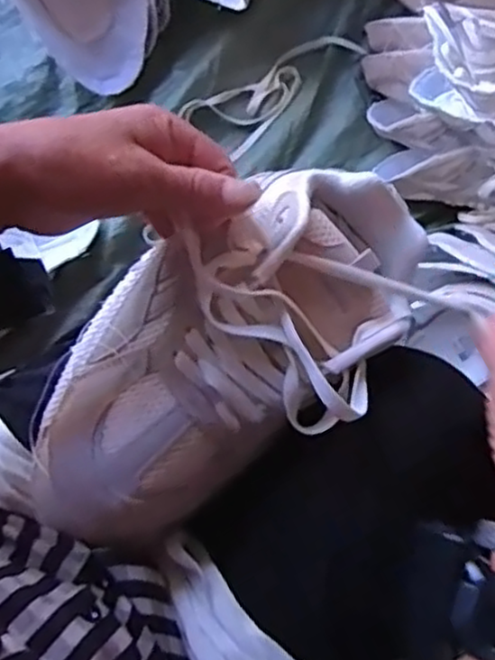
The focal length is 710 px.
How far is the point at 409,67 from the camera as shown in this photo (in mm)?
794

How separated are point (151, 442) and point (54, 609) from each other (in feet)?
0.288

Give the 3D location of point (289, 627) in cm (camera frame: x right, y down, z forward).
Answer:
(2.5, 16.2, 38.7)

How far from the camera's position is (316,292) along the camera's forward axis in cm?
37.1

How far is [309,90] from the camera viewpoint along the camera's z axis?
34.71 inches

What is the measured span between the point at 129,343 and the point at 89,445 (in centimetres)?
5.8

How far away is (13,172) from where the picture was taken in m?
0.319

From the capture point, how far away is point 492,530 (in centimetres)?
31.3

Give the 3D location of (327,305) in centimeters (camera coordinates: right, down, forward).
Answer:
(4.4, -1.3, 37.5)

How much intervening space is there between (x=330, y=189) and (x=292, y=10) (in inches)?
23.49

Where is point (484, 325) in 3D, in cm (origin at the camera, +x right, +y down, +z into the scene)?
(13.5, -0.3, 38.7)

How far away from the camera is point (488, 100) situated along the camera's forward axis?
629 millimetres

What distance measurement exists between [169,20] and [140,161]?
648 mm

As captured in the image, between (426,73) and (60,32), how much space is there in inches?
17.35

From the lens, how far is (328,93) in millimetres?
878

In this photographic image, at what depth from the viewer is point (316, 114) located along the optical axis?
875 mm

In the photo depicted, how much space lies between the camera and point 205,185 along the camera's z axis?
338mm
